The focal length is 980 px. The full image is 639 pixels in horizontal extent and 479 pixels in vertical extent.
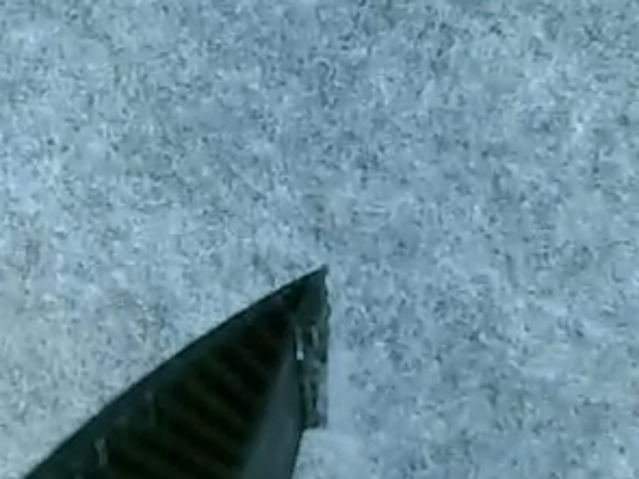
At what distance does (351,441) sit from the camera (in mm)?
178

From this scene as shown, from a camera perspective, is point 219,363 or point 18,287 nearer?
point 219,363

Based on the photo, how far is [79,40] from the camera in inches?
6.68

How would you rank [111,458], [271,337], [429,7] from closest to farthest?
[111,458] → [271,337] → [429,7]

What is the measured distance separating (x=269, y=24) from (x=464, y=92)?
0.113 ft

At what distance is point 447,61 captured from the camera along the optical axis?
15.9 cm

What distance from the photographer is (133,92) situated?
0.558ft

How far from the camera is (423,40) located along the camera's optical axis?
0.520 feet

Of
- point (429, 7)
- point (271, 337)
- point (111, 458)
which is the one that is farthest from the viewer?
point (429, 7)

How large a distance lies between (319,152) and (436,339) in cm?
3.8

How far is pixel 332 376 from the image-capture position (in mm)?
176

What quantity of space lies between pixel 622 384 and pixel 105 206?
95 millimetres

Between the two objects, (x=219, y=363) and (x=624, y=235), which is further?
(x=624, y=235)

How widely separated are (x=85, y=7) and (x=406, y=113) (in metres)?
0.058

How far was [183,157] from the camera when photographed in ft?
0.562

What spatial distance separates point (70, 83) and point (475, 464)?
0.319 feet

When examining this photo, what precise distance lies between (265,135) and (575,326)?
62mm

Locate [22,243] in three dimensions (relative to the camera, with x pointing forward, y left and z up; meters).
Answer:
(0.180, 0.053, -0.001)

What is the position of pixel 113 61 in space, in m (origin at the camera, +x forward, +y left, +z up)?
(0.170, 0.035, 0.031)

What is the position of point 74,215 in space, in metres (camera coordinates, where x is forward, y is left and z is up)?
(0.177, 0.043, 0.004)

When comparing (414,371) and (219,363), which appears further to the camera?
(414,371)

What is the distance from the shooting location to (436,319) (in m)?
0.170

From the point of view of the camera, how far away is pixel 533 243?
0.163 meters
